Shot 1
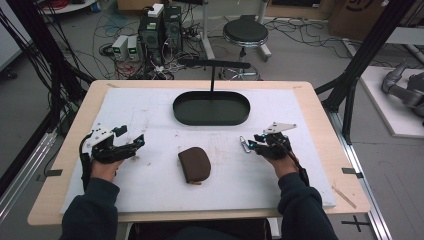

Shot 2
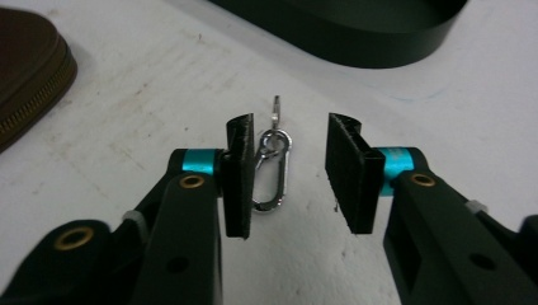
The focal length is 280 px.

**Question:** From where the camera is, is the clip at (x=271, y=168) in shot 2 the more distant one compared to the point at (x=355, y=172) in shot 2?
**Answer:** yep

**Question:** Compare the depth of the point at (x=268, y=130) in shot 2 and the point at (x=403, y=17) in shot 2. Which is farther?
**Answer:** the point at (x=403, y=17) in shot 2

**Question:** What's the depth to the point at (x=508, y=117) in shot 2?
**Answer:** around 17.8 cm

